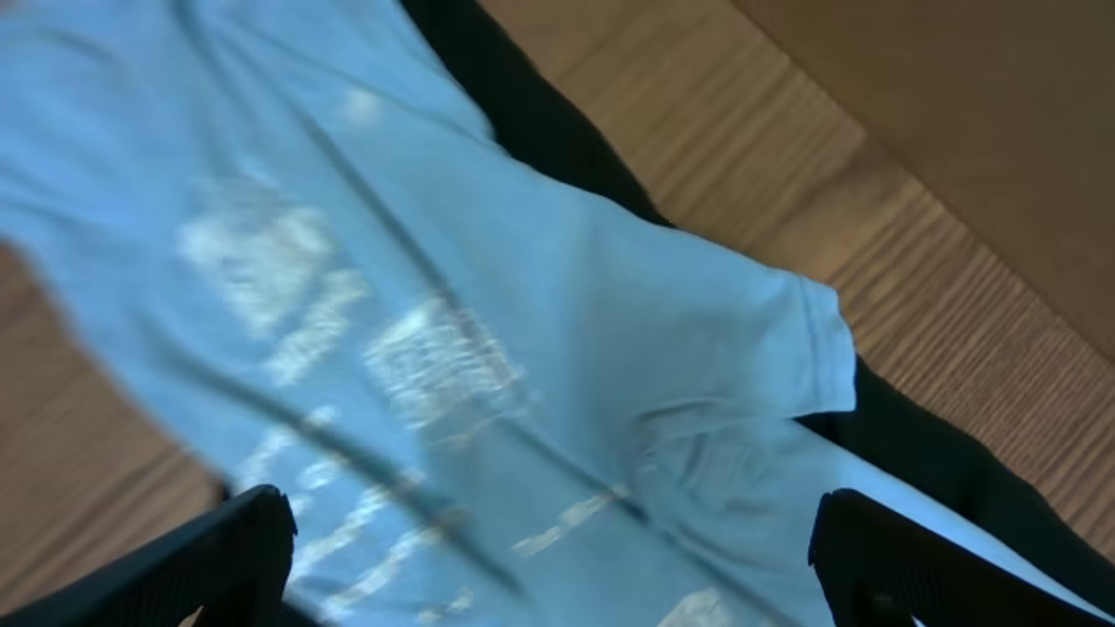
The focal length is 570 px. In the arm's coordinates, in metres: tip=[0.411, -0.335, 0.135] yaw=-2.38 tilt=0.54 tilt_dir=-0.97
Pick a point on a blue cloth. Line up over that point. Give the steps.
Blue cloth: pixel (506, 371)
Going straight down, the gripper lands at: (521, 433)
Error right in the picture: about -0.006 m
Error up in the picture: about 0.025 m
Picture right, in the arm's axes = (cos(yaw), sin(yaw)) = (cos(-2.38), sin(-2.38)) = (-0.724, -0.690)
Picture up, in the arm's axes = (-sin(yaw), cos(yaw)) = (0.690, -0.724)
Move = error right * picture right + error up * picture up = -0.006 * (-0.724, -0.690) + 0.025 * (0.690, -0.724) = (0.022, -0.014) m
Target = tip + move = (0.411, -0.335) + (0.022, -0.014) = (0.433, -0.349) m
Length of the move = sqrt(0.022^2 + (-0.014)^2) = 0.026 m
Lined up before the move (within 0.02 m)? 0.026 >= 0.02, so no
